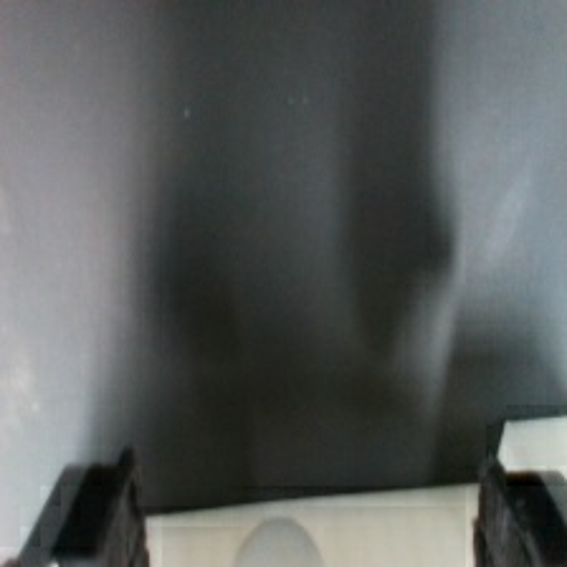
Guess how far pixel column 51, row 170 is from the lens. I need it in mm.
74 millimetres.
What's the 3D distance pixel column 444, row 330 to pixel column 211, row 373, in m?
0.055 metres.
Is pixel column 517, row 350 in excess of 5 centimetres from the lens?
Yes.
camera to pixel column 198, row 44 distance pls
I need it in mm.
67 millimetres.
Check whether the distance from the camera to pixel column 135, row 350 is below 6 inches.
Yes.
